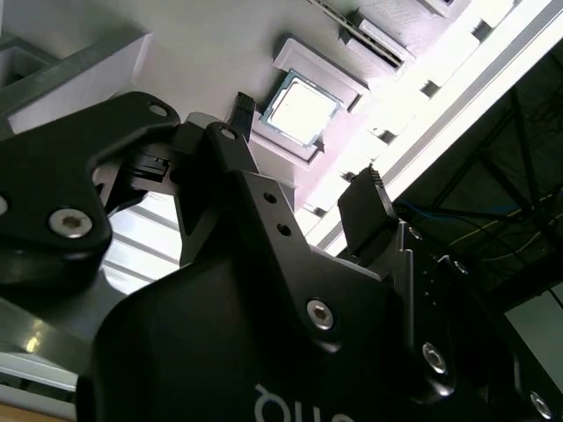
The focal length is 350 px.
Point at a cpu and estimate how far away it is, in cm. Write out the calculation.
Position in the image: (301, 109)
Edges: (275, 94), (325, 128)
Apparent span = sqrt((325 - 275)^2 + (128 - 94)^2) = 60 px
Real span ≈ 3.7 cm
Distance = focal length * real span / apparent span = 350 * 3.7 / 60 = 21.6 cm
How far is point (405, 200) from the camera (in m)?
1.281
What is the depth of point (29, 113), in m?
0.112
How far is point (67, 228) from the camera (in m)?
0.060
